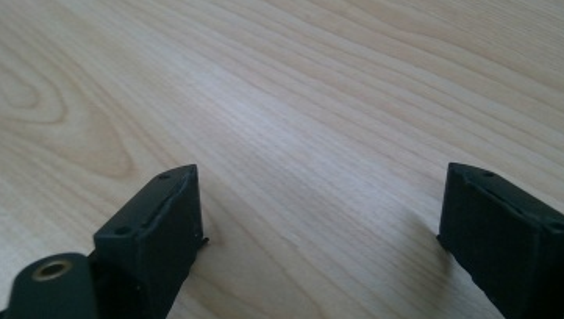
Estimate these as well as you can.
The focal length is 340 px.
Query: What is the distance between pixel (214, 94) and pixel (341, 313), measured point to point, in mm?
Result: 90mm
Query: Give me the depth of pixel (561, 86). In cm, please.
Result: 13.9cm
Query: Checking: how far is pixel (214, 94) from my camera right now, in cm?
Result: 13.4cm
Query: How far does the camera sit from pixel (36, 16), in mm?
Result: 155mm
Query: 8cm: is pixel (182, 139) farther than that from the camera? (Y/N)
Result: Y
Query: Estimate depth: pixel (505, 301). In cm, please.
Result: 6.6cm
